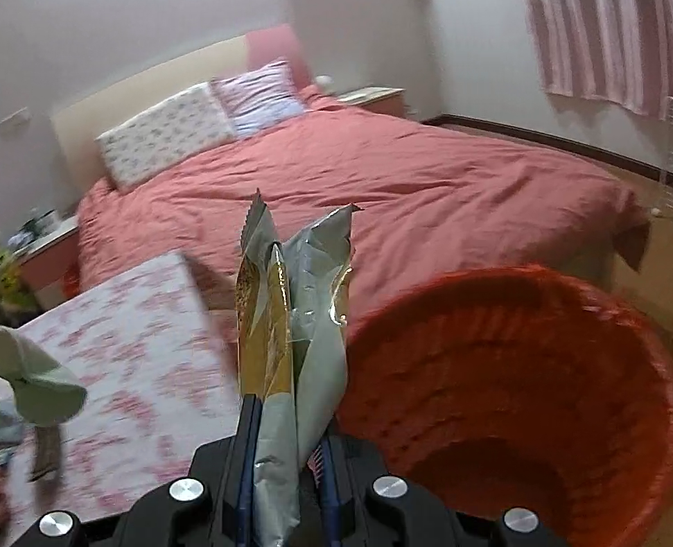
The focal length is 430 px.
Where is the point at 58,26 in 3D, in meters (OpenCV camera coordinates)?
(-1.453, -1.394, 1.668)

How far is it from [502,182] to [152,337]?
937 millimetres

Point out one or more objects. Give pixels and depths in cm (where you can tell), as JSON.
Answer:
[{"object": "pink bed", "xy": [360, 197]}, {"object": "orange bin", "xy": [519, 405], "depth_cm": 40.4}]

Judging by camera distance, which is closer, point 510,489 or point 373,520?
point 373,520

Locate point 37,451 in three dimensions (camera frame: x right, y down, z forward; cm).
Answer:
(-24.4, 14.5, 26.4)

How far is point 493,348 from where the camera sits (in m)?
0.387

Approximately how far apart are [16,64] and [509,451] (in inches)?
103.29

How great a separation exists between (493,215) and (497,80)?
84.88 inches

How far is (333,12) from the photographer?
2.421 metres

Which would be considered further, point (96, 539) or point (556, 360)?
point (556, 360)

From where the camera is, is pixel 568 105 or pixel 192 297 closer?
pixel 192 297

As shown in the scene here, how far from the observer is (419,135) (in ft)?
5.003

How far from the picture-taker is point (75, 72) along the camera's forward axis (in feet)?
5.981

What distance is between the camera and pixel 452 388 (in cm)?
41.3

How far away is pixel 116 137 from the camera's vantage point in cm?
190.1

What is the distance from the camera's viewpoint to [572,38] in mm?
1847

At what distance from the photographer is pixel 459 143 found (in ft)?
4.484

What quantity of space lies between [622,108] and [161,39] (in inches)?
101.46
